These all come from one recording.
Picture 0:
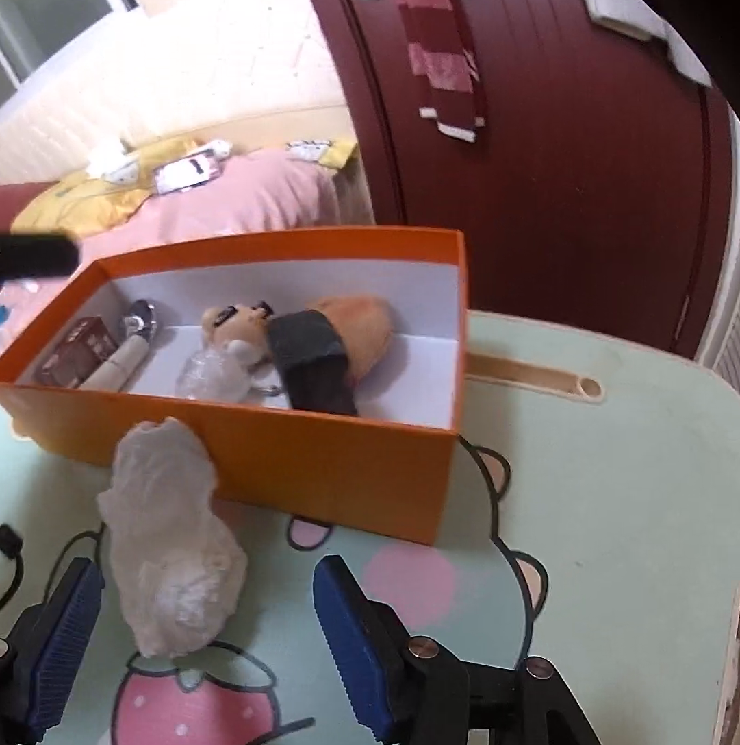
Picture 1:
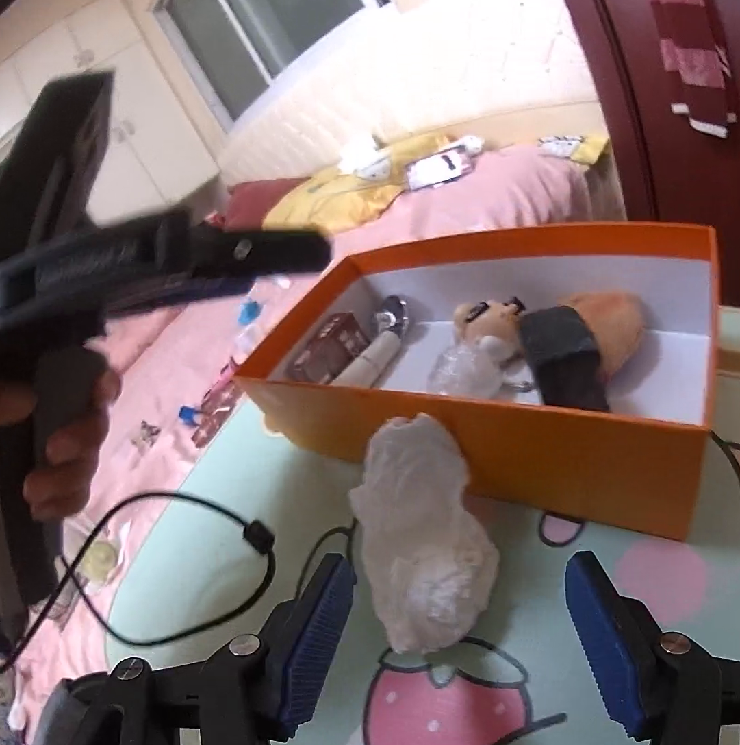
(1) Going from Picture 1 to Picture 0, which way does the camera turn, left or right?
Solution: right
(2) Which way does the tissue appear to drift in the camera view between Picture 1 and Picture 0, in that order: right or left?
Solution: left
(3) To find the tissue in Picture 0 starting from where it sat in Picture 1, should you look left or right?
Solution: left
